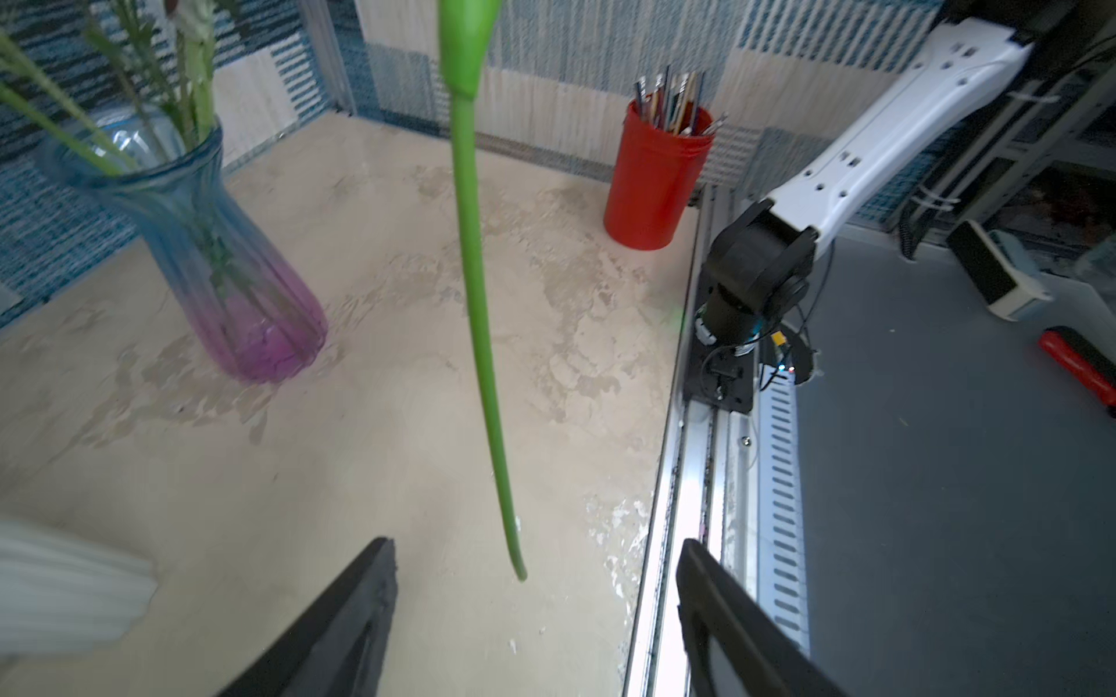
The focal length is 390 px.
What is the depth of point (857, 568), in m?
0.332
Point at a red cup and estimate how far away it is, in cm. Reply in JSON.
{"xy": [660, 161], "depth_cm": 46.7}
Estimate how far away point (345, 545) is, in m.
0.320
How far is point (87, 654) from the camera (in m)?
0.274
